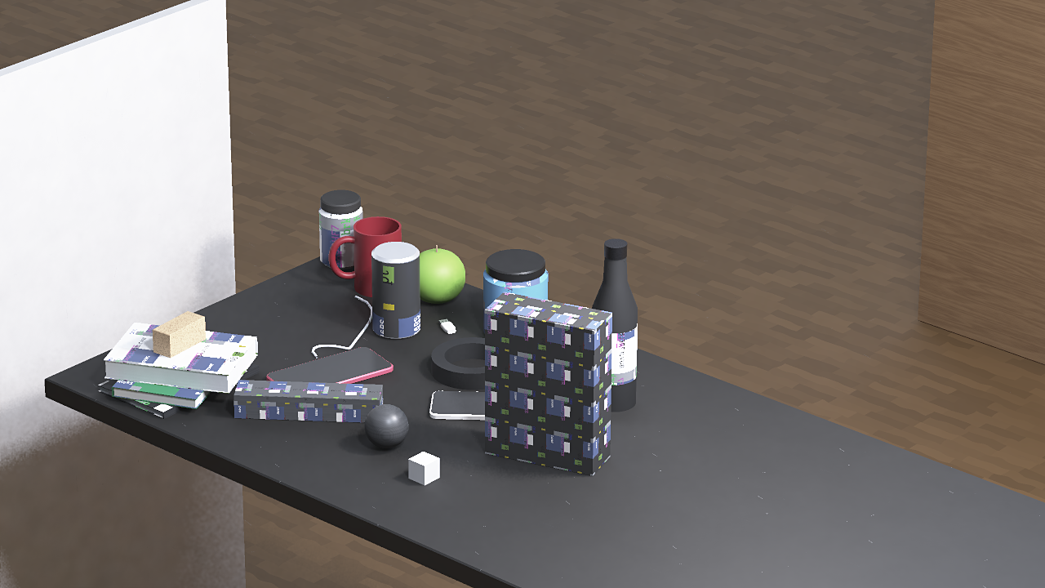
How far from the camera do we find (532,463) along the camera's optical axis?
465.8cm

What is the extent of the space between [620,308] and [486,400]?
0.744 ft

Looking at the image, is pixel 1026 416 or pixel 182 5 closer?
pixel 182 5

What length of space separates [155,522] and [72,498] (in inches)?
7.69

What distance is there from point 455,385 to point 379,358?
129 mm

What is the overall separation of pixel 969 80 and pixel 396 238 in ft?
5.686

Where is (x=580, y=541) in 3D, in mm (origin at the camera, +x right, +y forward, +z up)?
(72, 4475, -305)

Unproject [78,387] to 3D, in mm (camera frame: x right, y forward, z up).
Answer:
(-594, 4853, -125)

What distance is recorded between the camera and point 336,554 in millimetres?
5944

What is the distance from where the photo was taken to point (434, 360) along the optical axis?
4.875 metres

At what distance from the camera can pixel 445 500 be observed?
4.569 metres

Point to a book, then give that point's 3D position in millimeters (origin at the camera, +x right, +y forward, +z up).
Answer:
(186, 367), at (-444, 4790, -98)

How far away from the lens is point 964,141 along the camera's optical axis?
6539 mm

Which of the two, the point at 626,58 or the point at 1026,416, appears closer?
the point at 1026,416

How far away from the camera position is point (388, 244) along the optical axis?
497.9cm

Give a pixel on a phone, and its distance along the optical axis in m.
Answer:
(336,368), 4.887 m

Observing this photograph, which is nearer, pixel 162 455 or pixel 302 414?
pixel 302 414

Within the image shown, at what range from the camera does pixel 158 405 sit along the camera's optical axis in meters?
4.784

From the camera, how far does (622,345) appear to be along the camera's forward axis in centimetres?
475.1
